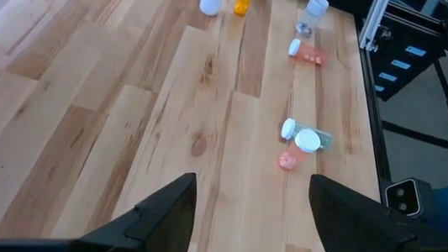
In a horizontally flipped copy of this photo, is the white bottle near (x=207, y=6) to the left or right of the pink bottle near (x=303, y=146)?
A: left B: right
B: right
Suppose the picture is mirrored left-to-right. Is the white bottle near (x=207, y=6) then to the left or right of the pink bottle near (x=303, y=146)?
A: right B: left
A: right
After mirroring the image top-to-bottom, which would appear higher, the white bottle near (x=207, y=6) or the pink bottle near (x=303, y=146)?
A: the white bottle B: the pink bottle
B: the pink bottle
If they were exactly equal in size, which would fill more of the frame: the pink bottle near (x=303, y=146) or the white bottle near (x=207, y=6)?
A: the white bottle B: the pink bottle
B: the pink bottle
